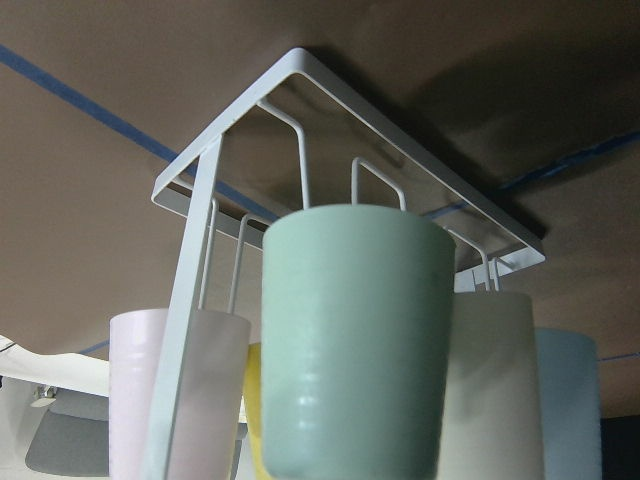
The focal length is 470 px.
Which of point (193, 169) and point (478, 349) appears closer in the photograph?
point (478, 349)

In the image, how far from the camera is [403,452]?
13.3 cm

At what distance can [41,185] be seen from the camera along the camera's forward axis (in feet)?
0.915

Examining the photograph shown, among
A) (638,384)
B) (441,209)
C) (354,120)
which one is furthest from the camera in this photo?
(638,384)

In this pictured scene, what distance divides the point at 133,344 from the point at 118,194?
104 mm

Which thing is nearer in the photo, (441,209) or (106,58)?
(106,58)

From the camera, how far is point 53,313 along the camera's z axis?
1.488 feet

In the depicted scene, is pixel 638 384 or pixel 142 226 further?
pixel 638 384

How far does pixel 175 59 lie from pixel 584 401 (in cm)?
25.4

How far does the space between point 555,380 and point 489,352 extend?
65 millimetres

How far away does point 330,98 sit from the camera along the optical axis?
0.219 m

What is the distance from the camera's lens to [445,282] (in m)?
0.158

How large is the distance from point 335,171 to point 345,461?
16.8 cm

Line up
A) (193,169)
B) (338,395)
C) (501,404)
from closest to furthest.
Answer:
(338,395), (501,404), (193,169)

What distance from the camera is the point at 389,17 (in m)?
0.183

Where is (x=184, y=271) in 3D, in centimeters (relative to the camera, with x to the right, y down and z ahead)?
(-5.6, 1.2, 19.2)

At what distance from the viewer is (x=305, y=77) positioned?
208 millimetres

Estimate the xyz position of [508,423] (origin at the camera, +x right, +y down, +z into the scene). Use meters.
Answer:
(0.076, 0.073, 0.187)

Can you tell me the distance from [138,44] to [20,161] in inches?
4.68

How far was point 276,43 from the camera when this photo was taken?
19.4 centimetres

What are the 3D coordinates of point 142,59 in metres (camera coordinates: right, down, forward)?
(-0.077, -0.080, 0.202)

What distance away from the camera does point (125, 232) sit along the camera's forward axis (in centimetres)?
32.5

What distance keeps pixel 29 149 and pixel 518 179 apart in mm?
272
